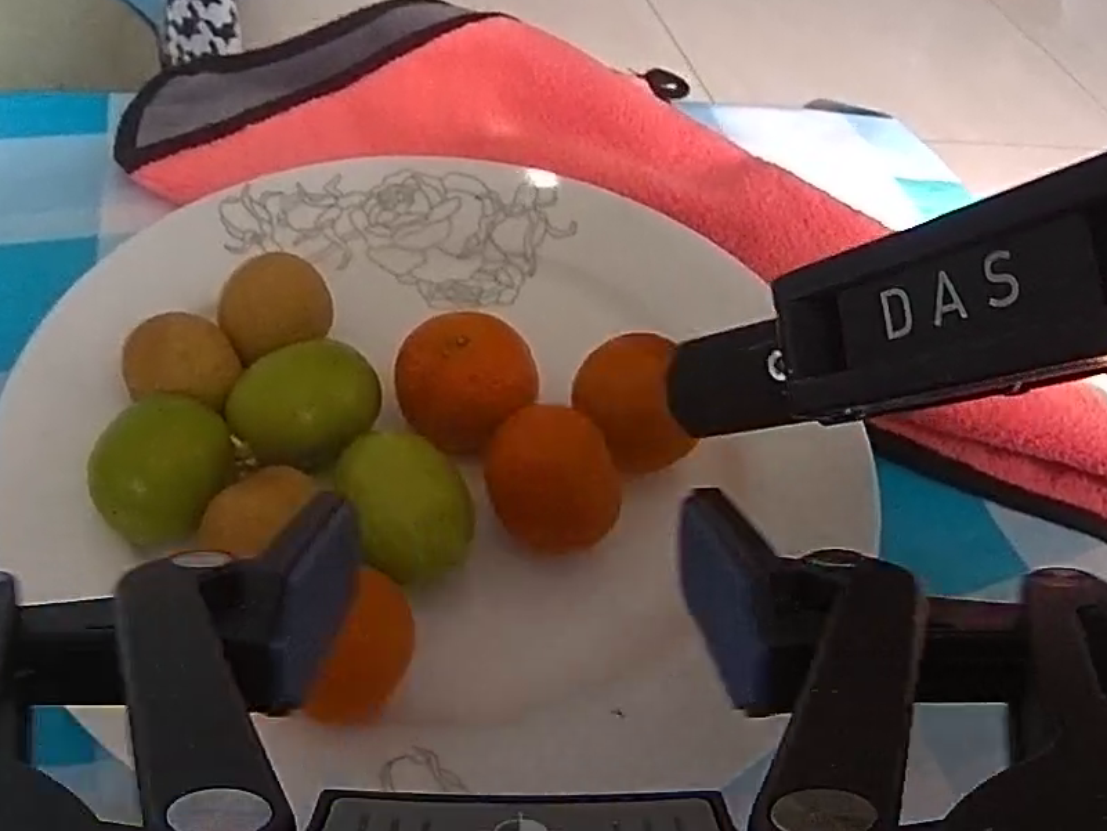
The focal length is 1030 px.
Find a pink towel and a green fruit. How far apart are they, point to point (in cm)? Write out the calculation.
Pink towel: pixel (411, 73), depth: about 33.2 cm
Green fruit: pixel (402, 486), depth: about 20.2 cm
Difference across the image: about 10.7 cm
Depth difference = 33.2 - 20.2 = 13.0 cm
Straight-line distance = sqrt(difference across the image^2 + depth difference^2) = sqrt(10.7^2 + 13.0^2) = 16.8 cm
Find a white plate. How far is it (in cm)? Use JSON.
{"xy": [557, 674], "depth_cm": 19.6}
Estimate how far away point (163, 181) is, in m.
0.31
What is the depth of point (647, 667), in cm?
19.6
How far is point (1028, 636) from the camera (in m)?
0.08
